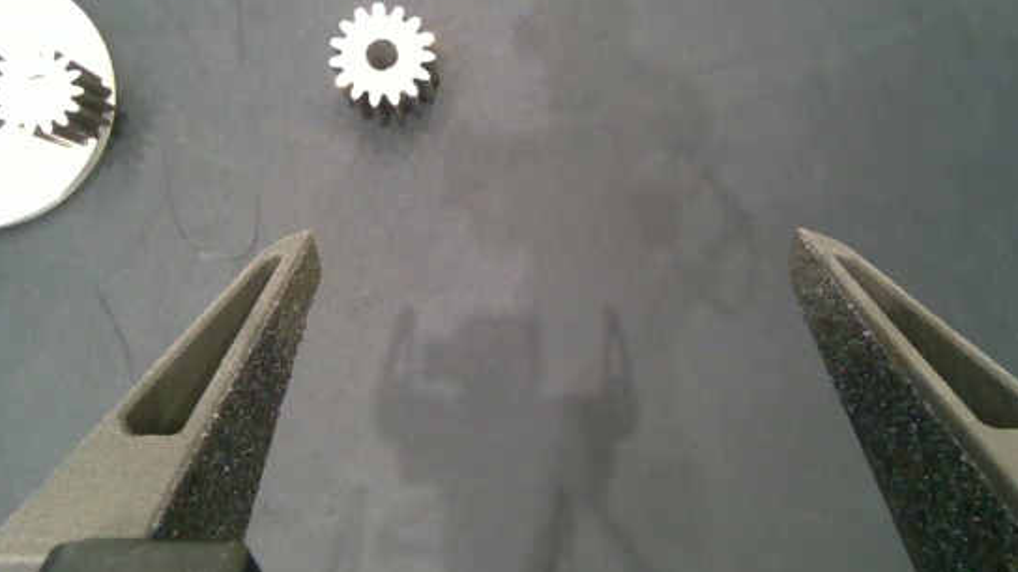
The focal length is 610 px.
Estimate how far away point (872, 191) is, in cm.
31.9
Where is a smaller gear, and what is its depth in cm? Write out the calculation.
Pixel: (386, 70)
Endpoints: (351, 21), (422, 103)
Apparent span = sqrt((422 - 351)**2 + (103 - 21)**2) = 108 px
True span ~ 5.0 cm
Distance from the camera = focal length * true span / apparent span = 610 * 5.0 / 108 = 28.2 cm
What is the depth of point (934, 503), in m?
0.08
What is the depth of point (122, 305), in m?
0.31
